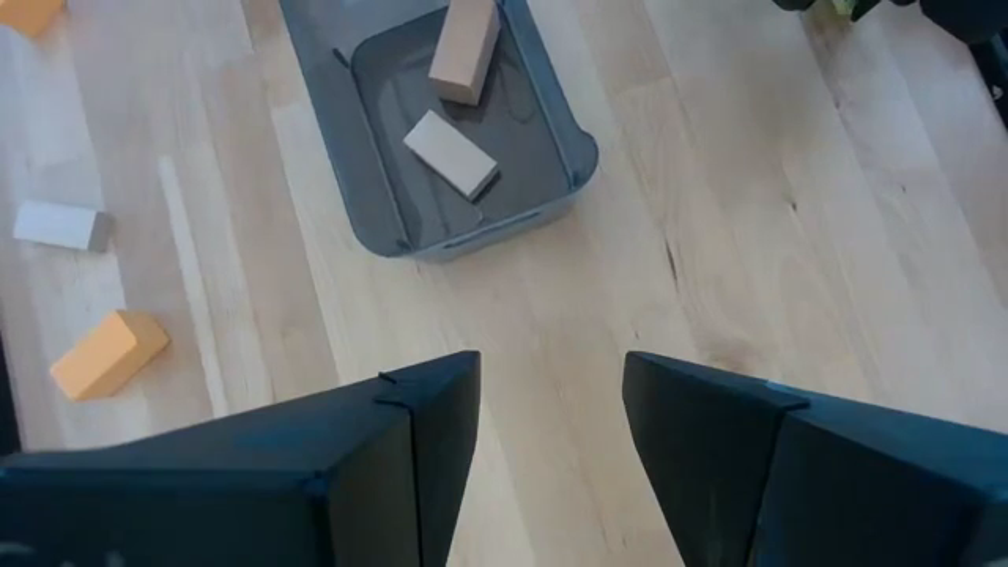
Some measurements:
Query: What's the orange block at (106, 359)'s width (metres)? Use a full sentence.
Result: The width across the orange block at (106, 359) works out to 0.040 metres.
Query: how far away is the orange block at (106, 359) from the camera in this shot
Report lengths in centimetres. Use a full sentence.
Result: Along the camera's viewing axis, the orange block at (106, 359) is 34.2 centimetres out.
